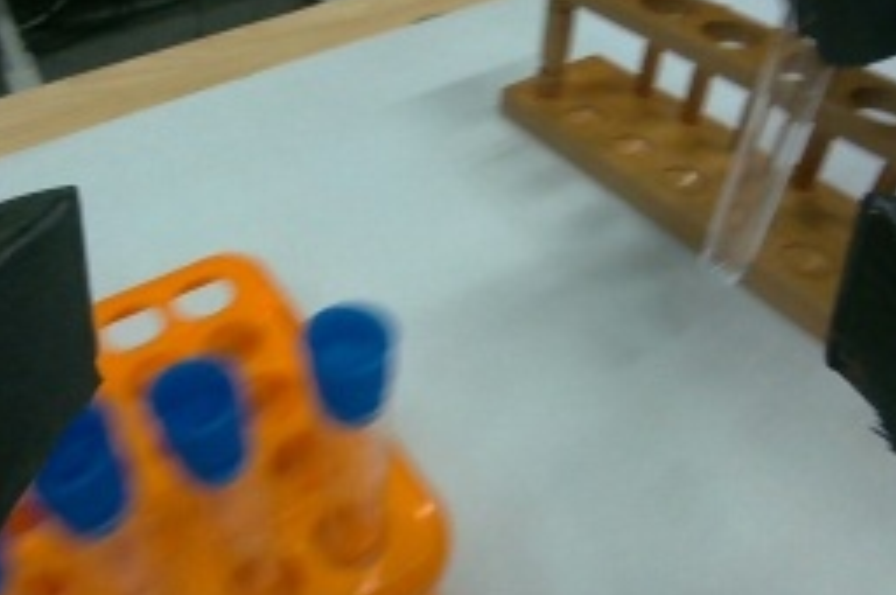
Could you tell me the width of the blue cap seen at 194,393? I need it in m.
0.012 m
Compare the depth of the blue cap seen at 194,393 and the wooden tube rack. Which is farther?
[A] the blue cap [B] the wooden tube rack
B
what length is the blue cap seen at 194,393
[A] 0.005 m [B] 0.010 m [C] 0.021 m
C
